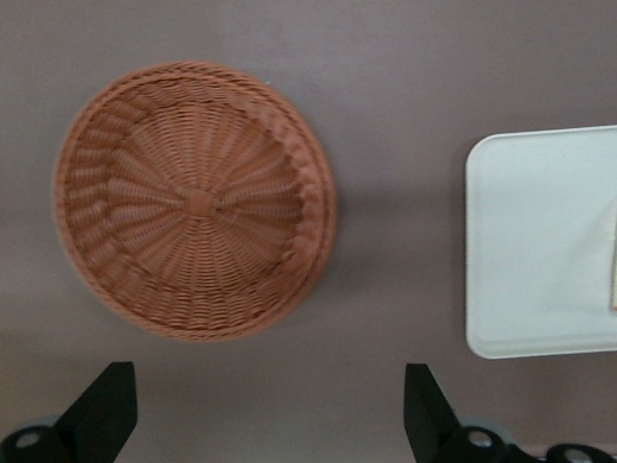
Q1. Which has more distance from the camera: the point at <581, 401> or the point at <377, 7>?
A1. I think the point at <581, 401>.

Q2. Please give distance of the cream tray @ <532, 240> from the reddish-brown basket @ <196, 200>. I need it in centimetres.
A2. 38.3 centimeters

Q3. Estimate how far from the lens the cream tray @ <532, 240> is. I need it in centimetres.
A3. Depth: 52.4 centimeters.

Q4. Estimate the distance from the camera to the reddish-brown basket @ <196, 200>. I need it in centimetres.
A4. Roughly 50.9 centimeters.

